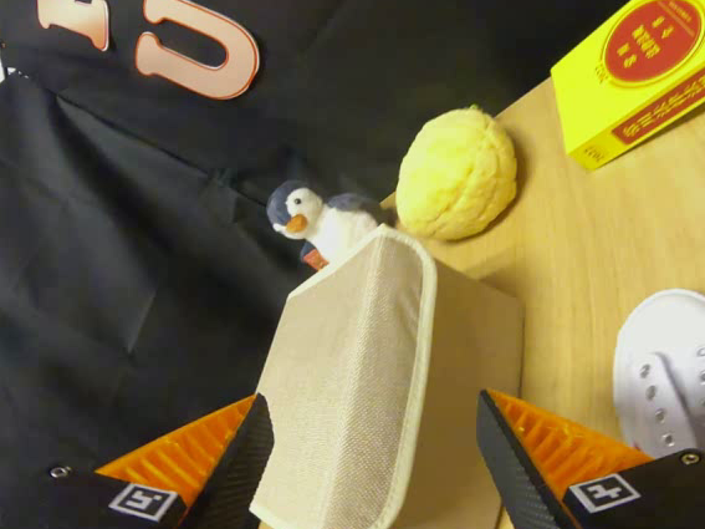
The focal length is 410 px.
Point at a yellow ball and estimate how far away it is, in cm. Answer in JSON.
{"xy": [459, 163], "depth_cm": 42.7}
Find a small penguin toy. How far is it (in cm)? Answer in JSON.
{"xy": [332, 225], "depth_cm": 66.0}
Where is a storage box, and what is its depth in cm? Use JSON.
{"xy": [398, 337], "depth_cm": 26.0}
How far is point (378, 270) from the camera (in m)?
0.287
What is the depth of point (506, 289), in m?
0.410
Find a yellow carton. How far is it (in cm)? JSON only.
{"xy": [663, 82], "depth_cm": 26.1}
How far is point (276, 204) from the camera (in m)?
0.644
